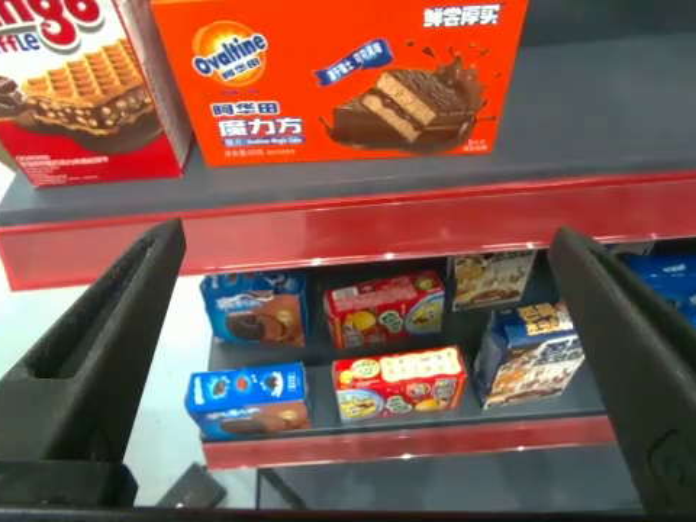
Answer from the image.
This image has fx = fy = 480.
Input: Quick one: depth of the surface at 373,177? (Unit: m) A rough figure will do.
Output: 0.24
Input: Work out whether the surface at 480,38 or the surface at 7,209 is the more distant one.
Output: surface at 7,209
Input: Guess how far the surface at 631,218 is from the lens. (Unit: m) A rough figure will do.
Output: 0.23
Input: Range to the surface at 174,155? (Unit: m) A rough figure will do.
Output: 0.25
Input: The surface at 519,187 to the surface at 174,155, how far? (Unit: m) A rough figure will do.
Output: 0.18
